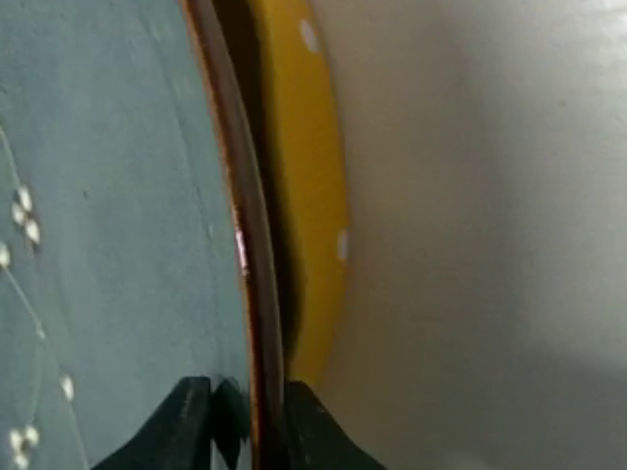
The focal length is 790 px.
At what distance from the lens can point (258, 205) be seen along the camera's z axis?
0.12 metres

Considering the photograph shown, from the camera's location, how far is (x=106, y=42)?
0.570ft

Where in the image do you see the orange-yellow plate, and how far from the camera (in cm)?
[300,131], 14.4 cm

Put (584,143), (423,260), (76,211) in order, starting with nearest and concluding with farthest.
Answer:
(584,143) < (423,260) < (76,211)

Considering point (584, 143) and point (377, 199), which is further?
point (377, 199)

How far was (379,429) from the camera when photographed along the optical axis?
6.40 inches

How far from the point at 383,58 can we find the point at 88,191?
8.6 centimetres

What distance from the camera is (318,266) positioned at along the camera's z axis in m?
0.15

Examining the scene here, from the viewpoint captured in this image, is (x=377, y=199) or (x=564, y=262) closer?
(x=564, y=262)

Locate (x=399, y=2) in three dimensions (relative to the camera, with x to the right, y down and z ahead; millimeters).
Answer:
(15, -41, 142)

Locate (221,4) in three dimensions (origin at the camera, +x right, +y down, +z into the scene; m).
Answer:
(-0.017, -0.041, 0.141)

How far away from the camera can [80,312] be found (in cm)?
20.7

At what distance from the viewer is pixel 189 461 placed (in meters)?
0.10

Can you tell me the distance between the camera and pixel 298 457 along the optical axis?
0.10m

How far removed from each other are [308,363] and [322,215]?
0.100ft

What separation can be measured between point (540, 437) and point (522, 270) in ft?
0.10

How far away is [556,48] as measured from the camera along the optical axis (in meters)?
0.12

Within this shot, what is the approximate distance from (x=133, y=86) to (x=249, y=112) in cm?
4.0
